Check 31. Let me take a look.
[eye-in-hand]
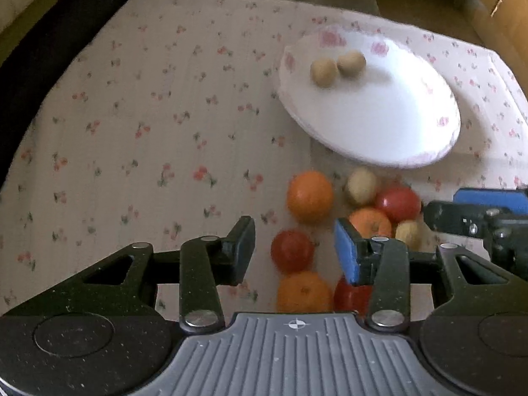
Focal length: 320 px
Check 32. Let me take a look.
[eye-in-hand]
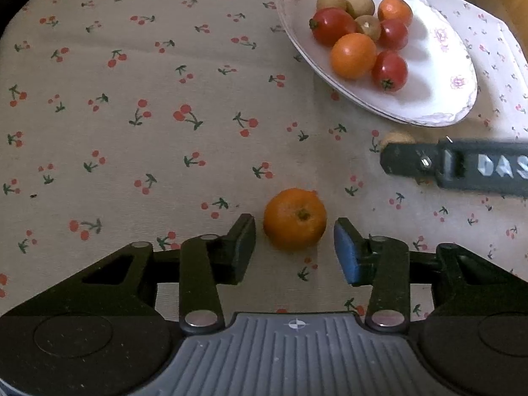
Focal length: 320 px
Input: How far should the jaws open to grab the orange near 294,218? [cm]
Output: 3.3cm
